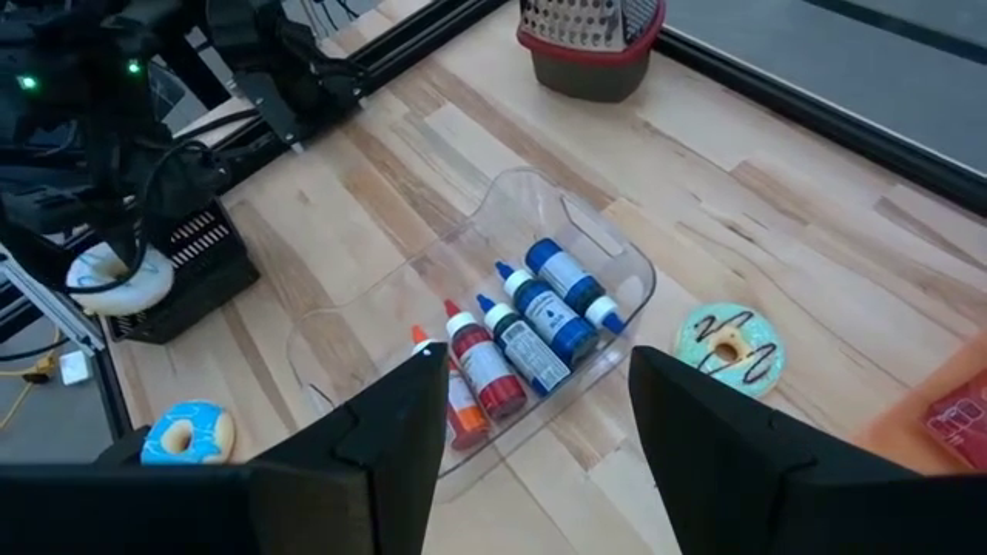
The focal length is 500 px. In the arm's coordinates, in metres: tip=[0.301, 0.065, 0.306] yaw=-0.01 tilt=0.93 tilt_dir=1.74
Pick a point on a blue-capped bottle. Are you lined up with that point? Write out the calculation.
Blue-capped bottle: pixel (552, 264)
Spot straight below the gripper: (607, 522)
Offset right in the picture ≈ -0.025 m
Offset up in the picture ≈ 0.211 m
Picture right, in the arm's axes = (cos(yaw), sin(yaw)) = (cos(-0.01), sin(-0.01)) = (1.000, -0.010)
Picture up, in the arm's axes = (-sin(yaw), cos(yaw)) = (0.010, 1.000)
Move = offset right × picture right + offset up × picture up = -0.025 × (1.000, -0.010) + 0.211 × (0.010, 1.000) = (-0.023, 0.211) m
Goal = tip + move = (0.301, 0.065) + (-0.023, 0.211) = (0.278, 0.276) m
Length of the move = √((-0.023)² + 0.211²) = 0.212 m
Lined up (within 0.02 m)? 0.212 ≥ 0.02, so no
